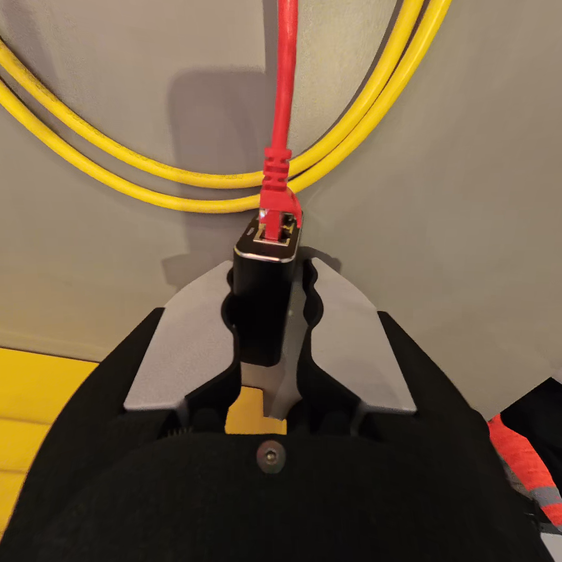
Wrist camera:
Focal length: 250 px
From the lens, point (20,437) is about 14 centimeters away.
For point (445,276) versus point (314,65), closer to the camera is point (314,65).
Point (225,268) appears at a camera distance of 12 centimeters.
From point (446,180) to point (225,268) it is 11 centimeters.
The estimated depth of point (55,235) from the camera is 14 centimeters.
